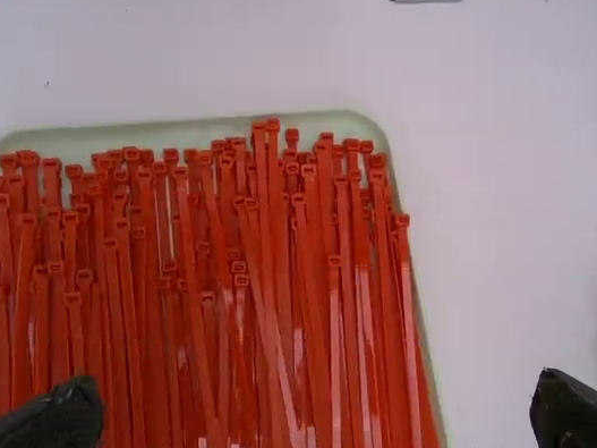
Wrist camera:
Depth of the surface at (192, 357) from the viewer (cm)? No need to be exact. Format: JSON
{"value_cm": 26}
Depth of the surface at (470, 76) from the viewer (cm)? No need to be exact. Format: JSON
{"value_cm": 35}
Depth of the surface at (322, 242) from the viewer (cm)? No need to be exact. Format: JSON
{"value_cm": 29}
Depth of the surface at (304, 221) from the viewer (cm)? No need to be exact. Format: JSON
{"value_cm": 28}
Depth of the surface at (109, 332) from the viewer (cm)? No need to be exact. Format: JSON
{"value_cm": 26}
